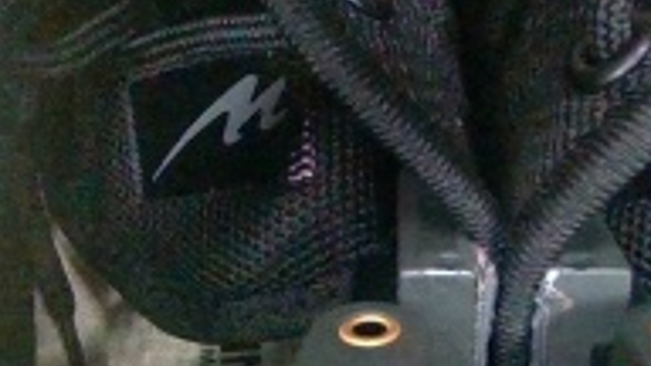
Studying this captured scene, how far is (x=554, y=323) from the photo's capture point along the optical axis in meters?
0.078

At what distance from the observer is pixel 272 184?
95mm

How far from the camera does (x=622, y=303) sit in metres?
0.076

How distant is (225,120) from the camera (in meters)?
0.096

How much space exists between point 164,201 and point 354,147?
0.085 ft

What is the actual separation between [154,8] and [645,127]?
60 mm

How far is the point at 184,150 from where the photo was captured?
0.319ft

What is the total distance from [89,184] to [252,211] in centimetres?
2.2

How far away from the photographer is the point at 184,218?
0.098 m

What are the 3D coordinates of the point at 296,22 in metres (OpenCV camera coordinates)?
(-0.003, -0.018, 0.082)

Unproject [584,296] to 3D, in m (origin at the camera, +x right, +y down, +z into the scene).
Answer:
(0.028, 0.012, 0.076)

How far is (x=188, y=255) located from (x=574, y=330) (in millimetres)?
49

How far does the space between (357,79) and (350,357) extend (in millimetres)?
30

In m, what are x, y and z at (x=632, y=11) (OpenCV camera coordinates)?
(0.035, -0.020, 0.082)

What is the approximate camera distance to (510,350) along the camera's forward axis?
0.080 m

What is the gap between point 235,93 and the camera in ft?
0.312

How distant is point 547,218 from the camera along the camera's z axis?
0.256 ft

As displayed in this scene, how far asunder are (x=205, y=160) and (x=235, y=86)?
1.0 cm
